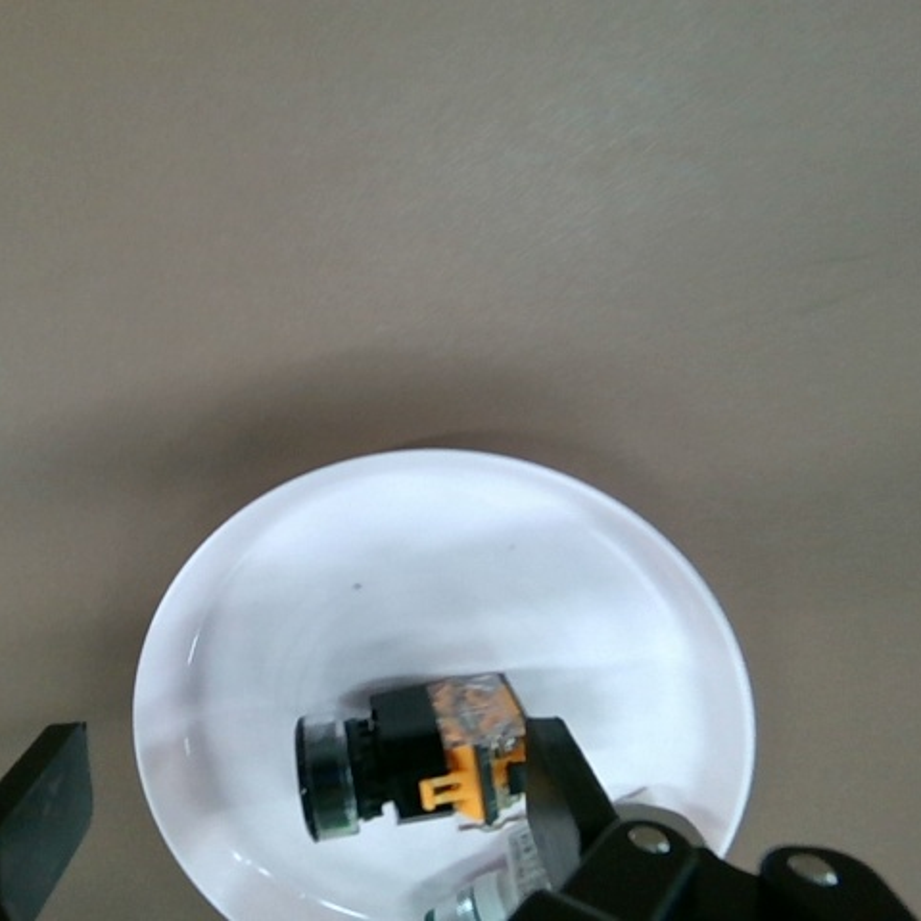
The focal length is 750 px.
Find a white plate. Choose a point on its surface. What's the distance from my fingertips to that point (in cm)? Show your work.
Where the fingertips would meet: pixel (306, 734), depth ~ 16.4 cm
White plate: pixel (386, 570), depth ~ 23.0 cm
Forward = object depth - fingertip depth = 23.0 - 16.4 = 6.6 cm
Right of the fingertips ~ 2.0 cm
Down from the fingertips ~ -2.7 cm
Distance = sqrt(forward**2 + right**2 + down**2) = sqrt(6.6**2 + 2.0**2 + (-2.7)**2) = 7.4 cm
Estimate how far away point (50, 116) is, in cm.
21.4
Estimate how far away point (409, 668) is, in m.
0.24
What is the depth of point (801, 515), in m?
0.22
